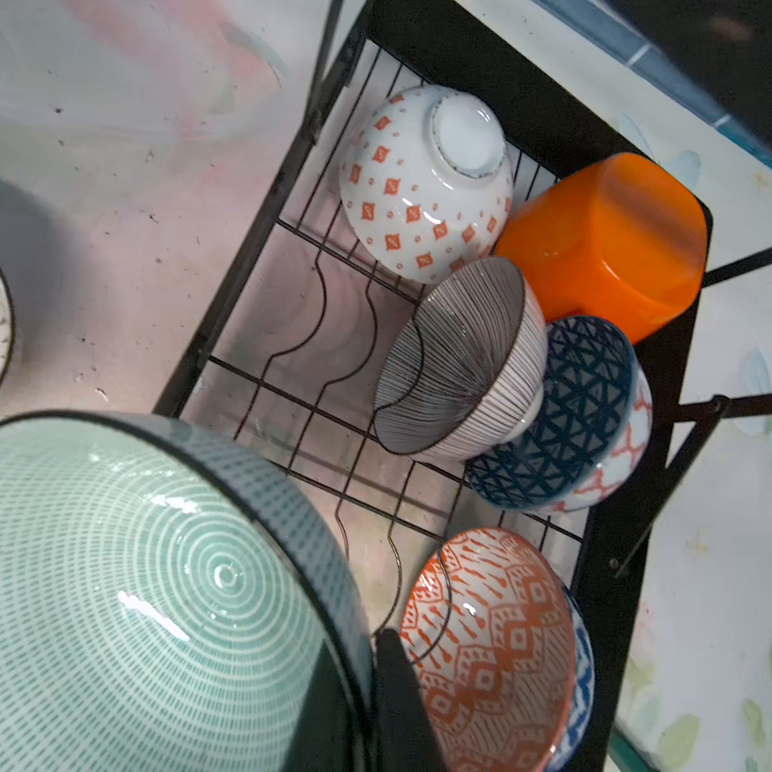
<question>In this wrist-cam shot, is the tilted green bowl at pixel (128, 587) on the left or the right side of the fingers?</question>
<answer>left</answer>
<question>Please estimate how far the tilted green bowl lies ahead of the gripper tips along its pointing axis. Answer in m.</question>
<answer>0.032 metres</answer>
